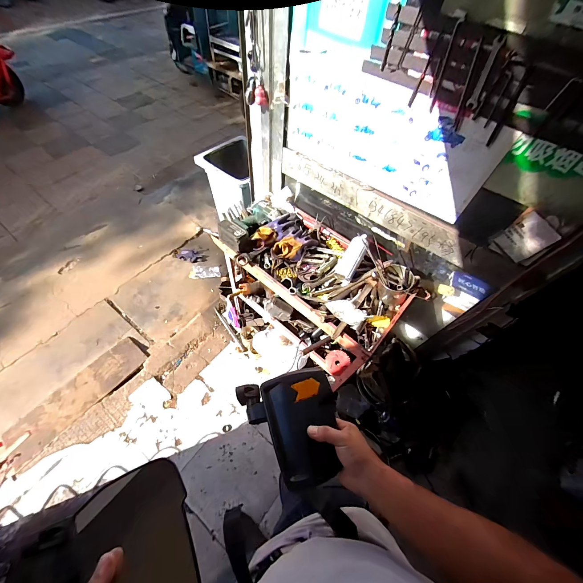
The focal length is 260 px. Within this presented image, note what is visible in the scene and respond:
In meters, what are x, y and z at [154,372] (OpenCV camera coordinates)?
(-0.742, 0.438, 1.432)

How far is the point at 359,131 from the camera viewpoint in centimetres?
78.6

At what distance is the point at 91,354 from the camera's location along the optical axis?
1512 mm

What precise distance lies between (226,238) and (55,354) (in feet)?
4.444

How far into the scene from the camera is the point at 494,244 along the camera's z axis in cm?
75.7

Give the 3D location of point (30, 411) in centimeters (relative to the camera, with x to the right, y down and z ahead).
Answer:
(-131.3, 60.7, 133.2)

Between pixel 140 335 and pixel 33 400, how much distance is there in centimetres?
56.2

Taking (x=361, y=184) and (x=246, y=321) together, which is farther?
(x=246, y=321)

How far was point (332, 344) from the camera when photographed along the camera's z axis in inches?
45.23

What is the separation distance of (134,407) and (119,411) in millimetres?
68

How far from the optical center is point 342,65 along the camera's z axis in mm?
699

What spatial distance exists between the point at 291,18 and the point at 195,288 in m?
1.458

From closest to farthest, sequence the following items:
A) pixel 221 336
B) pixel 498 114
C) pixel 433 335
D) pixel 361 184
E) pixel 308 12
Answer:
pixel 498 114 < pixel 308 12 < pixel 361 184 < pixel 433 335 < pixel 221 336

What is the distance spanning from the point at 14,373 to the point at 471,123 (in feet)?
7.463

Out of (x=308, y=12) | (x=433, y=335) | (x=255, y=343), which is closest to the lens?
(x=308, y=12)

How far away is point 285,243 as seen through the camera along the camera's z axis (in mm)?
954

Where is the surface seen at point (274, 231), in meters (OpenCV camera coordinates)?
(-0.063, -0.228, 1.006)

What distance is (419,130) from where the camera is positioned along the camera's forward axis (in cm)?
69.2

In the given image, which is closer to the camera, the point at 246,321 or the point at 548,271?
the point at 548,271

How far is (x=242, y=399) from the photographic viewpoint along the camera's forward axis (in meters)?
0.516

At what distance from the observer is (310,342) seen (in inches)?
43.72

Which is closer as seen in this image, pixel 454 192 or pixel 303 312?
pixel 454 192

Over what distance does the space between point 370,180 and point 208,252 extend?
1408 mm
